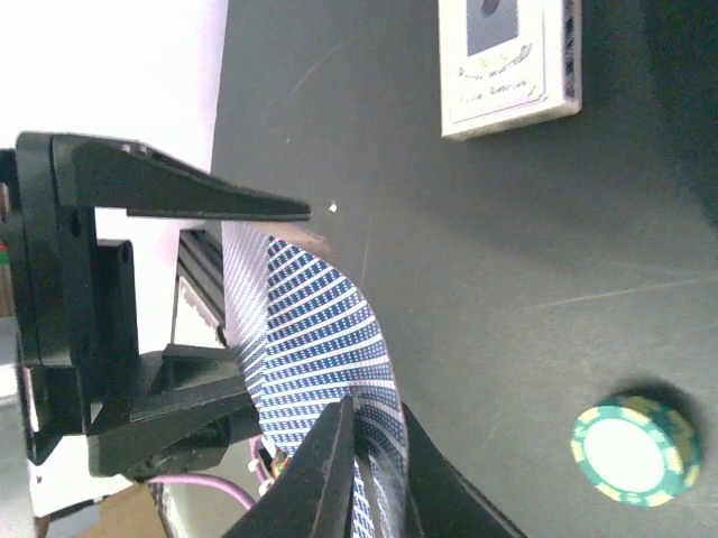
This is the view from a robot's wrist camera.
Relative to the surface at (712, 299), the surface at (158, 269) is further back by 46.6 cm.
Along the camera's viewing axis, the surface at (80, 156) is 12.0 cm out.
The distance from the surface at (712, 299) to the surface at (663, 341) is 2.4 cm.
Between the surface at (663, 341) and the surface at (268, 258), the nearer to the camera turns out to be the surface at (268, 258).
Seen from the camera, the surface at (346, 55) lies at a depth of 32.0 cm.
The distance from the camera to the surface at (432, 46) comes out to 25.8 cm.
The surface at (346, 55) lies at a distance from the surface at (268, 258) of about 24.0 cm.
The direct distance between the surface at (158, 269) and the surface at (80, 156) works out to 55.1 cm.
